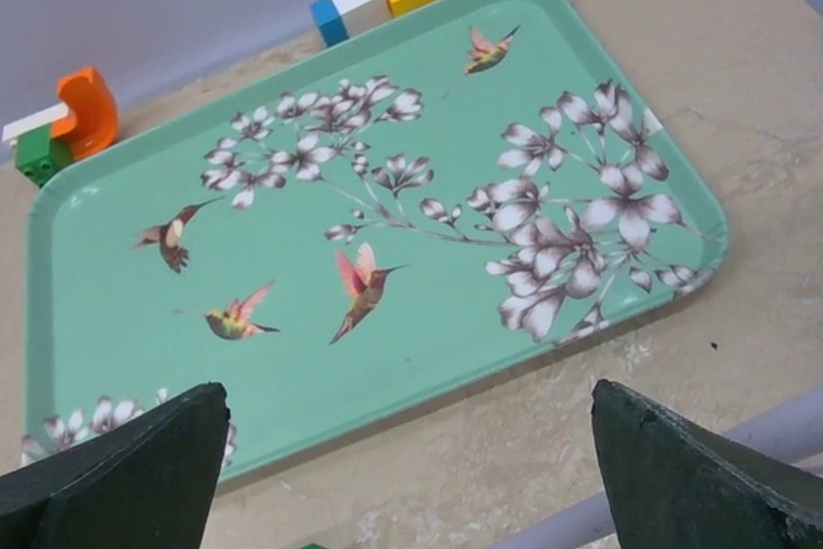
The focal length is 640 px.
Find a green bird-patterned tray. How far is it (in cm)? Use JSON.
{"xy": [432, 204], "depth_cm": 42.3}
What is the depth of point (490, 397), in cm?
35.9
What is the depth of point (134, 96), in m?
0.574
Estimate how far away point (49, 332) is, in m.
0.458
